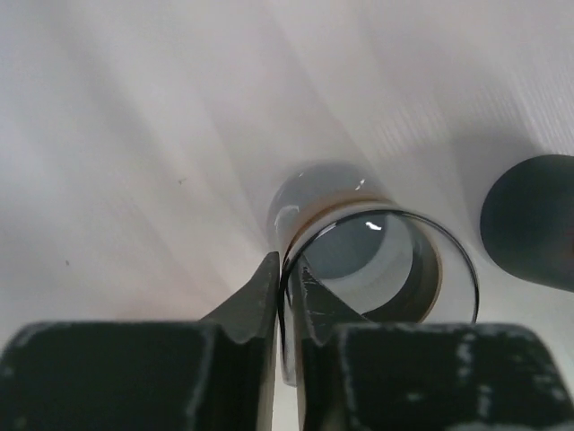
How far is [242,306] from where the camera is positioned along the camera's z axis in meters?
0.089

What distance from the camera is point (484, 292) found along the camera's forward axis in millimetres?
260

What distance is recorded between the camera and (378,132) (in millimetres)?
238

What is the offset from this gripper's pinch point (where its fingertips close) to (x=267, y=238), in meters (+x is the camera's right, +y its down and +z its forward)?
(-0.014, -0.003, 0.101)

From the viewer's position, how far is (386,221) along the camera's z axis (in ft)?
0.771

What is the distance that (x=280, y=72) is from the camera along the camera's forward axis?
0.754 feet

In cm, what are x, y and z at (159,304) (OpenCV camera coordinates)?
(-9.7, 6.4, 25.9)

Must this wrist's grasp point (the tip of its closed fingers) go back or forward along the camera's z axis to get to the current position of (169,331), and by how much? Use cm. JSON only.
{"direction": "back", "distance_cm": 11.6}

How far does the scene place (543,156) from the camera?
0.236 meters

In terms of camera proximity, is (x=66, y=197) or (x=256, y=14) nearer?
(x=256, y=14)

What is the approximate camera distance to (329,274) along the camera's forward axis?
24.8 centimetres

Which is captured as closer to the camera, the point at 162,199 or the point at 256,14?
the point at 256,14

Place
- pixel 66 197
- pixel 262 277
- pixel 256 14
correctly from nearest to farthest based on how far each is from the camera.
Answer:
1. pixel 262 277
2. pixel 256 14
3. pixel 66 197

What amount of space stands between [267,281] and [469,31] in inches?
8.72

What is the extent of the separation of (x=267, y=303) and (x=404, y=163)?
0.597 feet

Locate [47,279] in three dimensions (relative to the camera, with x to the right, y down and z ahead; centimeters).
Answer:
(-17.7, 4.5, 25.4)

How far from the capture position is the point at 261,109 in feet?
0.769

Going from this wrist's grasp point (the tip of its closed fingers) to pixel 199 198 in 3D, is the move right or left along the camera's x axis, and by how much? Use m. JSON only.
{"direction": "left", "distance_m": 0.061}

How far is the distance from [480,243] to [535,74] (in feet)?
0.392

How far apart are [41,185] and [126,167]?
61 mm

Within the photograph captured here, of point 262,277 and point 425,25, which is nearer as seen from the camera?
point 262,277

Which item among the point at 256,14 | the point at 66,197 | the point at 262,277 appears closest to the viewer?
the point at 262,277

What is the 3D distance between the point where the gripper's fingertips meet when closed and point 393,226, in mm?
109

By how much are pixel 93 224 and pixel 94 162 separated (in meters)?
0.044

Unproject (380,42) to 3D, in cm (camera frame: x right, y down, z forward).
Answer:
(5.9, -11.4, 22.7)

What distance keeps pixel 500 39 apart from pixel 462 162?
82 millimetres

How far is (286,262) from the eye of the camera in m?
0.129
